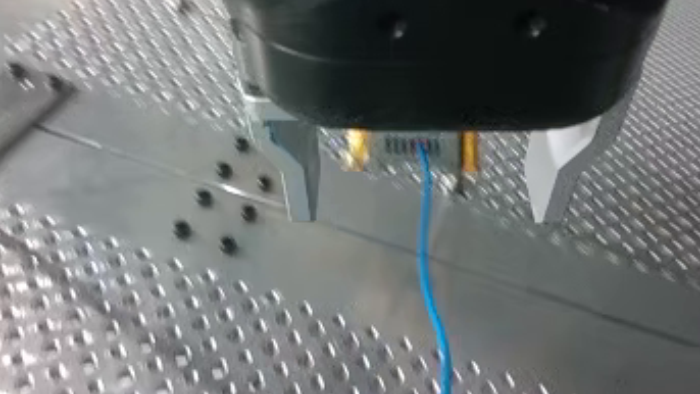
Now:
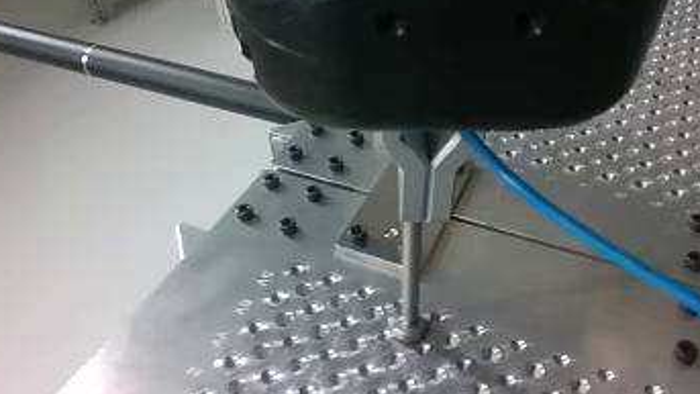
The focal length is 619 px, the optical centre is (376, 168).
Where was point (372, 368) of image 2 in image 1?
out of view
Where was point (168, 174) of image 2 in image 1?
out of view
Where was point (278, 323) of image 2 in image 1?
out of view
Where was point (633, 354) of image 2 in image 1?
[139, 229]
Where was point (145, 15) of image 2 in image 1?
out of view
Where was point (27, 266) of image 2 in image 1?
out of view
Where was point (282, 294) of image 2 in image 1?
out of view
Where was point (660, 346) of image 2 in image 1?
[163, 224]
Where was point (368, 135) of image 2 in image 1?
out of view
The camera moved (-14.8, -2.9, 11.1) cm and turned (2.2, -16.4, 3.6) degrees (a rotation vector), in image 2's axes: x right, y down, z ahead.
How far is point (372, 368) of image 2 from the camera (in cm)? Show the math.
Same point in image 1: out of view, so can't triangulate
Depth by eye ~ 28.8 cm
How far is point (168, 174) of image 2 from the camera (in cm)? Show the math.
Same point in image 1: out of view, so can't triangulate
Depth by eye ~ 151.3 cm
